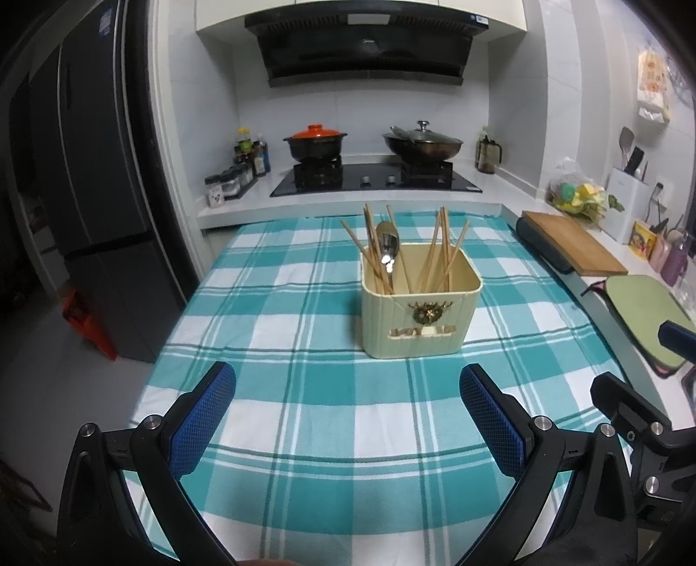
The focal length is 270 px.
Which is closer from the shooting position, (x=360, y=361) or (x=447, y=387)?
(x=447, y=387)

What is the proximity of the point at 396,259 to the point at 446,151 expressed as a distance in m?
0.687

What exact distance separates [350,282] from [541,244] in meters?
0.503

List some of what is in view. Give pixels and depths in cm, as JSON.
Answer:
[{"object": "orange-lidded pot", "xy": [314, 141], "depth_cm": 85.9}, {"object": "lidded wok", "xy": [421, 143], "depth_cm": 80.6}, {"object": "teal-and-white checked tablecloth", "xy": [279, 330], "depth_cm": 44.1}]

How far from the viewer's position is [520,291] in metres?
0.479

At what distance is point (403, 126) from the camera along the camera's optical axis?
3.614ft

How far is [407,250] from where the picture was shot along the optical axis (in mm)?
412

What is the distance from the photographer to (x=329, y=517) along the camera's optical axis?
209mm

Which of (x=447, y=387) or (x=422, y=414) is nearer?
(x=422, y=414)

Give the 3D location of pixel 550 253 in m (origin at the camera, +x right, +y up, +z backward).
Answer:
(0.501, 0.085, -0.511)

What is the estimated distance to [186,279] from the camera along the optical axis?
0.852 metres

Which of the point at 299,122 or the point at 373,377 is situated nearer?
the point at 373,377

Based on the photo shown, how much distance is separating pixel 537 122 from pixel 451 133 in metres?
0.496

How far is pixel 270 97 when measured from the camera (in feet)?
3.296

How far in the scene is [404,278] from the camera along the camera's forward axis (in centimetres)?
44.2

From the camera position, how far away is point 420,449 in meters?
0.269

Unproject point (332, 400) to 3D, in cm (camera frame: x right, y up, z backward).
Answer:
(-1.7, -14.9, -33.5)

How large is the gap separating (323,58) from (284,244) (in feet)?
2.735
